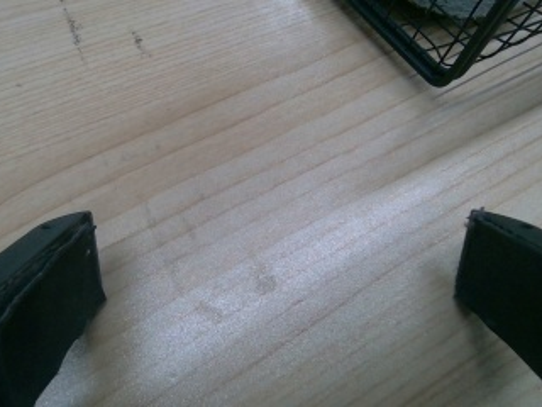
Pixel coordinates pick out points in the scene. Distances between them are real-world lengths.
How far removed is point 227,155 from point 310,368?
6.5 cm

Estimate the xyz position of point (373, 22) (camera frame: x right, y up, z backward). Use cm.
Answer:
(3.7, 6.6, -13.7)

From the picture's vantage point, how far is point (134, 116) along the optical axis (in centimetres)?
12.0

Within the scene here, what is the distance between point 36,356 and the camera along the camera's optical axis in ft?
0.196

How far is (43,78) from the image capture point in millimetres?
125

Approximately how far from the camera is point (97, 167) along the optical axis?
11.1 cm

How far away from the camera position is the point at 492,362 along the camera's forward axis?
0.310ft

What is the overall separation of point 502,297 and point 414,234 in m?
0.031

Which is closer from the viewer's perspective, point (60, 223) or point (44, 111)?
point (60, 223)

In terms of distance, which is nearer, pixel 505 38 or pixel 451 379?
pixel 451 379

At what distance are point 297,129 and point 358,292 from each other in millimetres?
55

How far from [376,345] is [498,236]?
1.50 inches

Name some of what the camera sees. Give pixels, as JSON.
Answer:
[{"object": "basket", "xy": [447, 51]}]

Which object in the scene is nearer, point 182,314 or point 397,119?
point 182,314

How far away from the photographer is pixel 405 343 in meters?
0.095

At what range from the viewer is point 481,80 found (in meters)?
0.137

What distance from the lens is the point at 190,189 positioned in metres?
0.110

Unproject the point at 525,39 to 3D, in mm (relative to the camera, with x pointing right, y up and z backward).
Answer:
(91, 59, -140)
